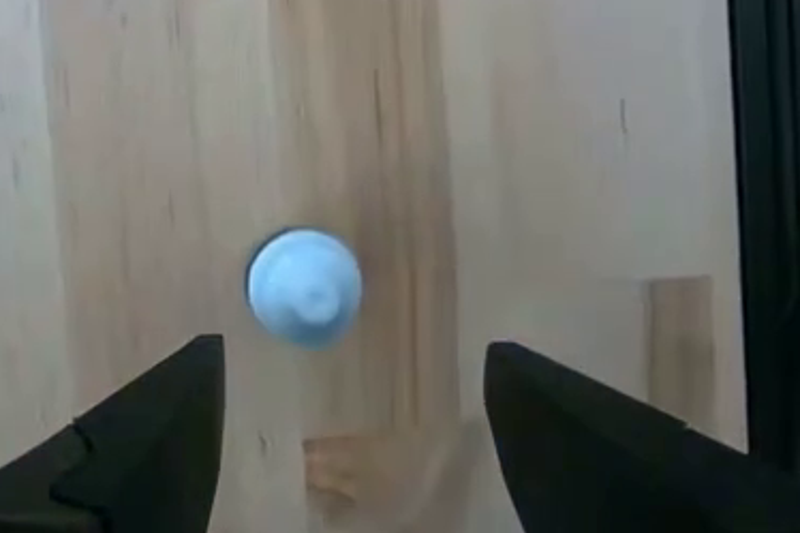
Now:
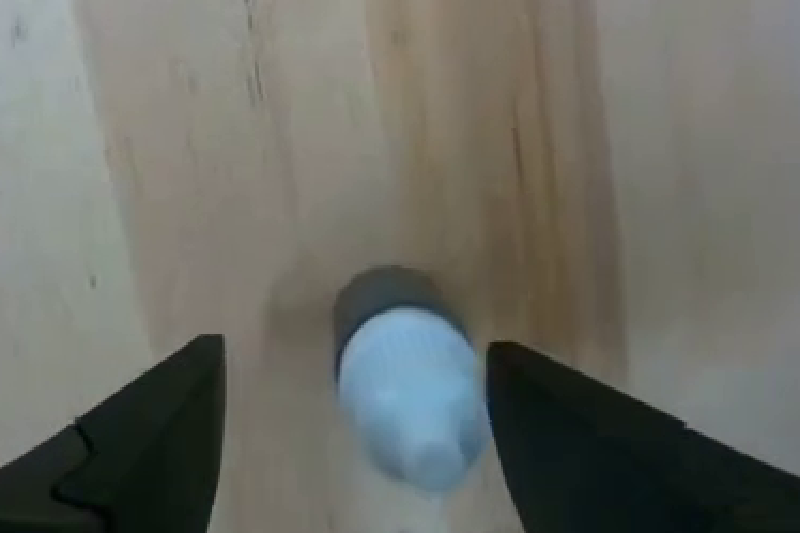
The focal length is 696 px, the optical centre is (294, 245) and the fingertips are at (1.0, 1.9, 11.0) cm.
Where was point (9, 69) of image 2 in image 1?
out of view
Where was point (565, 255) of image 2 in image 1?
[413, 208]
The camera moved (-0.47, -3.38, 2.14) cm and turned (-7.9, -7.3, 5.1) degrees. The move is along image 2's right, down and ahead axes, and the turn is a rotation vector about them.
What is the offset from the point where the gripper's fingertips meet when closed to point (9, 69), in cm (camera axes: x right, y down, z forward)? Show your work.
Match in image 1: out of view, so can't triangulate
Depth by eye ≈ 10.8 cm
Right of the camera = (x - centre x) · depth / focal length = (9 - 294) · 10.8 / 696 = -4.4 cm
Down from the camera = (y - centre y) · depth / focal length = (69 - 245) · 10.8 / 696 = -2.7 cm
From the fingertips = (right, down, depth) - fingertips = (-4.4, -2.7, 10.8) - (1.0, 1.9, 11.0) = (-5.4, -4.6, -0.2) cm
If I closed now, would that point be between the fingertips? no
